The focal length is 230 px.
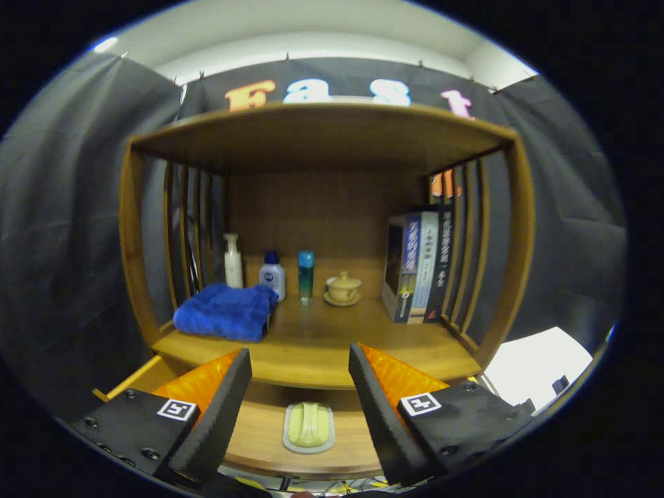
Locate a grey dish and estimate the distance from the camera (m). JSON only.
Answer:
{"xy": [308, 427], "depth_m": 0.221}

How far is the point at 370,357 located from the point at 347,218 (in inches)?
19.32

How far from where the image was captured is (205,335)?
0.337 meters

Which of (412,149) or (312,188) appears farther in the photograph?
(312,188)

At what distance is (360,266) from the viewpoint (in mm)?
606

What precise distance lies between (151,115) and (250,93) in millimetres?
573

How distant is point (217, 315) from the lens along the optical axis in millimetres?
327

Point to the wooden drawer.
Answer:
[258, 443]

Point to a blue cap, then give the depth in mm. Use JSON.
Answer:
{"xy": [271, 259], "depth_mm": 532}

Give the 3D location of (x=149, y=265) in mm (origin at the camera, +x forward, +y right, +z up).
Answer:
(802, -845, -79)

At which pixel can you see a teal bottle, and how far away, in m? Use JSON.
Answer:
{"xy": [306, 276], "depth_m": 0.533}

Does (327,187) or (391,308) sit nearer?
(391,308)

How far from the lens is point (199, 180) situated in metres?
0.425

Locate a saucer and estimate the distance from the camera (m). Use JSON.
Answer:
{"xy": [342, 303], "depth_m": 0.527}

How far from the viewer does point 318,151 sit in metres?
0.396

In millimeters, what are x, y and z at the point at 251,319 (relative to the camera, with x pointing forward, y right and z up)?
(334, -128, -132)

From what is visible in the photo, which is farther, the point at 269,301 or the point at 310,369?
the point at 269,301

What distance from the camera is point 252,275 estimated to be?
0.616 m

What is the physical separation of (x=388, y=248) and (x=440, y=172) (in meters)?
0.256

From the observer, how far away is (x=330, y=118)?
9.94 inches

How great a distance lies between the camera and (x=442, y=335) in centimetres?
37.7

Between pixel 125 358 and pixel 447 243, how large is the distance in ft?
4.277

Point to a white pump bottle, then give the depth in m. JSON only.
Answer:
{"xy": [232, 261], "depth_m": 0.532}
